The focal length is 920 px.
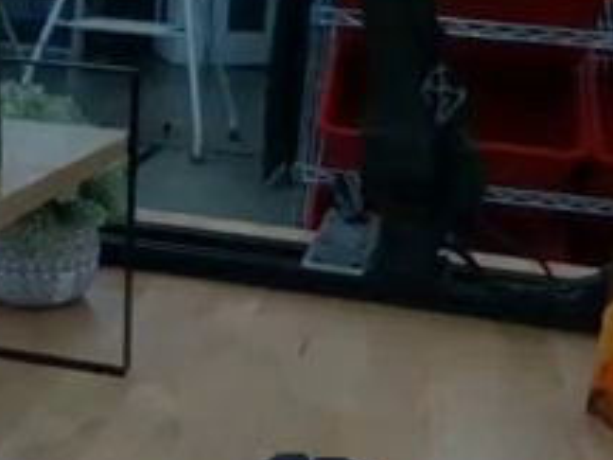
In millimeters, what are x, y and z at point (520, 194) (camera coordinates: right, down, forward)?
(426, -66, 1908)

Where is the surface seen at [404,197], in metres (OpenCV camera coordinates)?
(0.071, -0.022, 0.700)

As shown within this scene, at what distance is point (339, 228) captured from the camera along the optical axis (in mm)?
845

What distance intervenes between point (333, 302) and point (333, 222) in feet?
0.48

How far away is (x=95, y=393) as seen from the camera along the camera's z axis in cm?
52.7

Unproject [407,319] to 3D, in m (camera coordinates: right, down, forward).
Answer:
(0.075, 0.069, 0.701)

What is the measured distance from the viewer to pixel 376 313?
0.71 metres

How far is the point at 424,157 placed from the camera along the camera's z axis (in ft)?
2.18

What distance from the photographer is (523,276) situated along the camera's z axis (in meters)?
0.76

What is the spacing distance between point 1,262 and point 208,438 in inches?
8.81

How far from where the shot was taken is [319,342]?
638 millimetres

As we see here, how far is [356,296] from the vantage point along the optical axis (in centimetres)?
73.1

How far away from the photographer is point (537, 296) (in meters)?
0.71

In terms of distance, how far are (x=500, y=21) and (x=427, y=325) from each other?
134.5 cm

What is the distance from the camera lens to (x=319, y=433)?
510mm

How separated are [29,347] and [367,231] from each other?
1.181 feet
